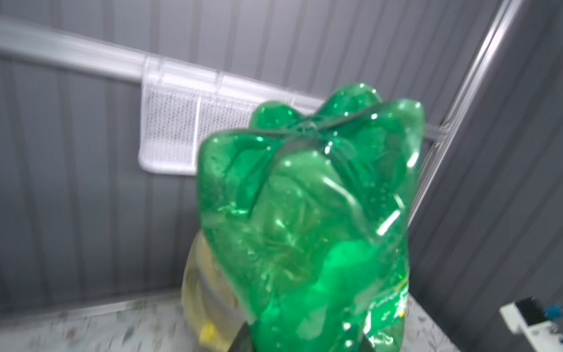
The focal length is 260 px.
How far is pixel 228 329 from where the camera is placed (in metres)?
0.30

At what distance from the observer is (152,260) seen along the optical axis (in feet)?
1.97

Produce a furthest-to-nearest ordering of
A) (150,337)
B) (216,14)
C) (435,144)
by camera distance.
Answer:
(435,144), (150,337), (216,14)

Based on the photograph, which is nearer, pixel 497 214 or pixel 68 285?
pixel 68 285

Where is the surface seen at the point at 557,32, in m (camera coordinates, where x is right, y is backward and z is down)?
(0.607, -0.545, -0.295)

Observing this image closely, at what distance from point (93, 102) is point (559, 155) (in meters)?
0.90

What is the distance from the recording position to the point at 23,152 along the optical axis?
42.0 cm

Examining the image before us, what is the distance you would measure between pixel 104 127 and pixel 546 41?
3.002ft

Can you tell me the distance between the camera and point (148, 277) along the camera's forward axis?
0.62 m

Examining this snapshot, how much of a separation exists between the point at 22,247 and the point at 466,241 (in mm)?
990

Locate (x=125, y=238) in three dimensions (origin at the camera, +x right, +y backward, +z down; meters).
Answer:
(-0.315, -0.550, 0.121)

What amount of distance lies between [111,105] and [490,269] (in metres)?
0.90

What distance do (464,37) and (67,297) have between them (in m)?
1.06

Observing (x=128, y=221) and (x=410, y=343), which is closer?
(x=128, y=221)

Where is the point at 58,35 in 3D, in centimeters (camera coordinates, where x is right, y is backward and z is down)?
(-28.9, -36.8, -17.0)

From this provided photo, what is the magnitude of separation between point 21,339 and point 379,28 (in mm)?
853

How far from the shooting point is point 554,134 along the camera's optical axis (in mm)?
539

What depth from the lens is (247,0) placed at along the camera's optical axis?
42.9cm

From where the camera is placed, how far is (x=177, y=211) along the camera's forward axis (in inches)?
22.24

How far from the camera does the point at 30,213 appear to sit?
1.517 feet

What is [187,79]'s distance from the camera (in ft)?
1.42

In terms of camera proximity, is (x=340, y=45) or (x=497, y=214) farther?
(x=497, y=214)

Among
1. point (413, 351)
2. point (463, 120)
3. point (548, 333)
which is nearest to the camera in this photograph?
point (548, 333)
